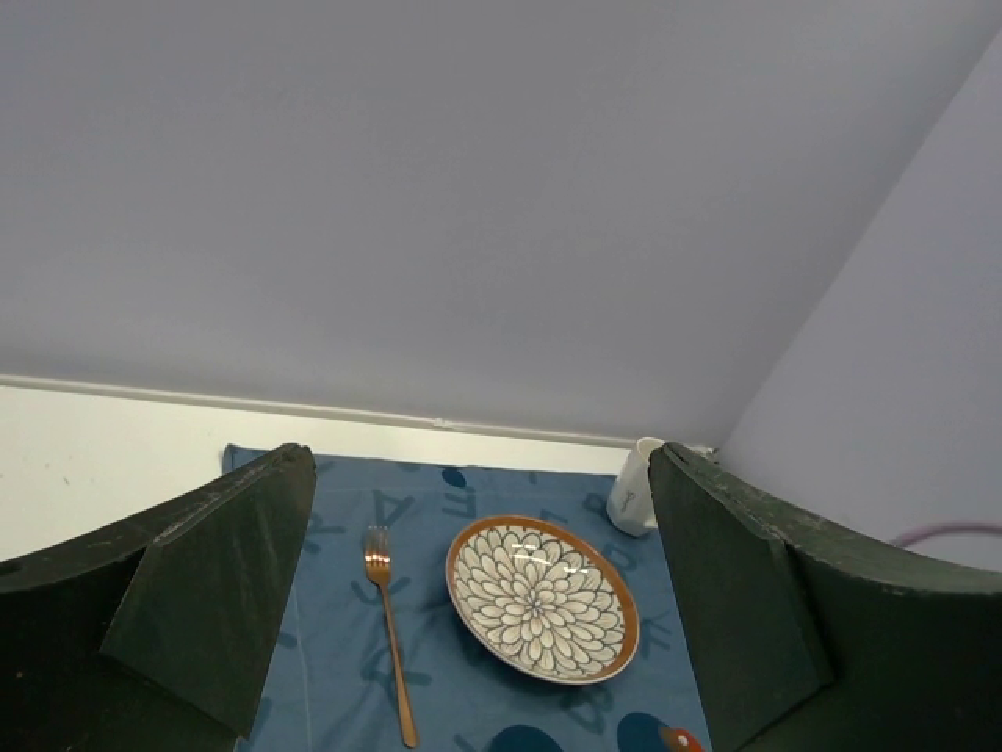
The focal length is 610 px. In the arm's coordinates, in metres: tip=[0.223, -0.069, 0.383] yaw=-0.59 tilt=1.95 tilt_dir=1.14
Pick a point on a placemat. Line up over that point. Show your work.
Placemat: pixel (329, 701)
Where the gripper would land: below the image
Gap right in the image ≈ 0.002 m
Gap up in the image ≈ 0.177 m
Image right, in the arm's axes = (cos(yaw), sin(yaw)) = (cos(-0.59), sin(-0.59)) = (0.831, -0.556)
Image up, in the arm's axes = (-sin(yaw), cos(yaw)) = (0.556, 0.831)
Move = gap right * image right + gap up * image up = 0.002 * (0.831, -0.556) + 0.177 * (0.556, 0.831) = (0.100, 0.146) m
New position = tip + move = (0.223, -0.069) + (0.100, 0.146) = (0.323, 0.077) m
Length of the move = sqrt(0.100^2 + 0.146^2) = 0.177 m
Lined up already (within 0.02 m)? 0.177 >= 0.02, so no
